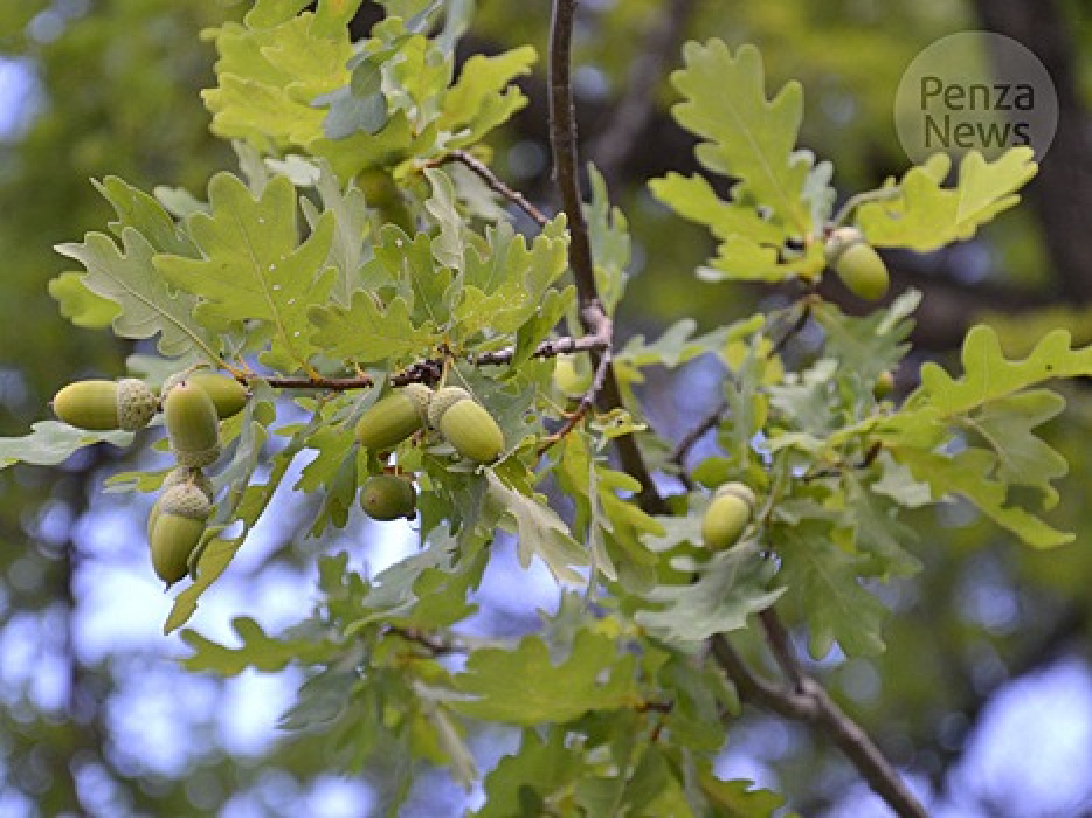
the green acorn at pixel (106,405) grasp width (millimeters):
13
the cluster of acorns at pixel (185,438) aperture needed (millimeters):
51
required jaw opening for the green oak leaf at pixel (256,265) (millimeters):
56
